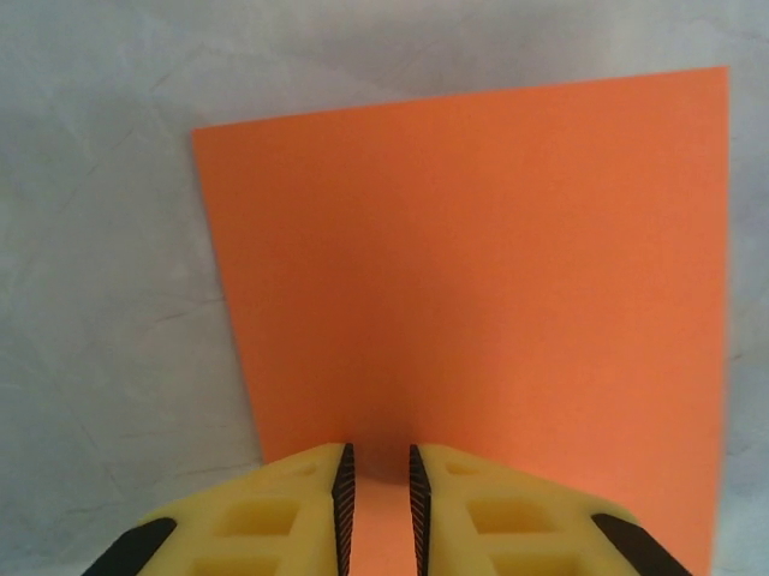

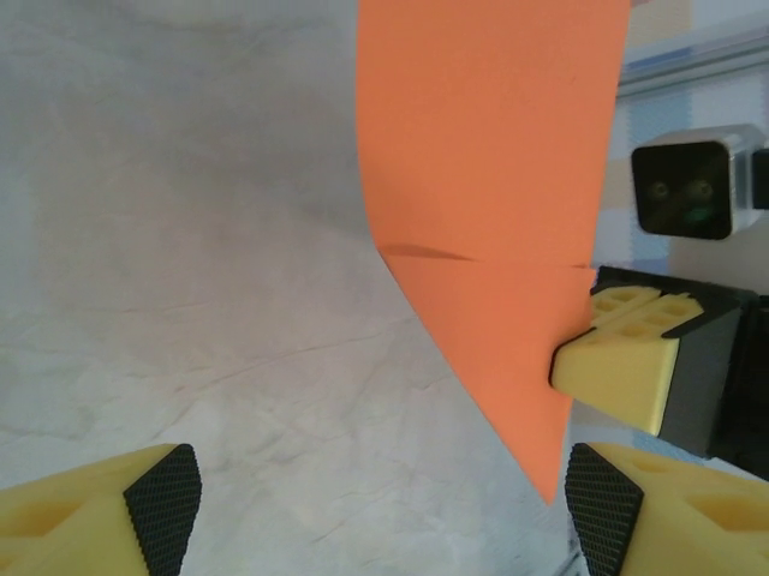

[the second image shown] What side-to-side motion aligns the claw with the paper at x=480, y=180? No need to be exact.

right: 3 centimeters

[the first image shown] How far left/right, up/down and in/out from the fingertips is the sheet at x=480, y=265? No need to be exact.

right: 2 centimeters, up: 3 centimeters and forward: 2 centimeters

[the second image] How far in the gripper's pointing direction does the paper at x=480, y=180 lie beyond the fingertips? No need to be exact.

approximately 7 centimeters

